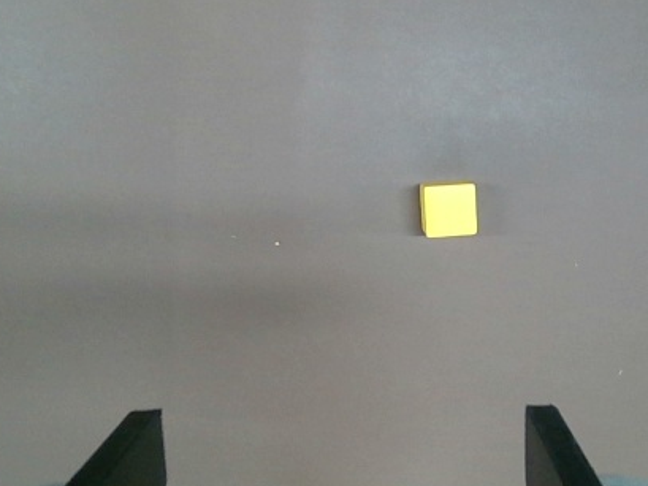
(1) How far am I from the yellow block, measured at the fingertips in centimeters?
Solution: 43.2
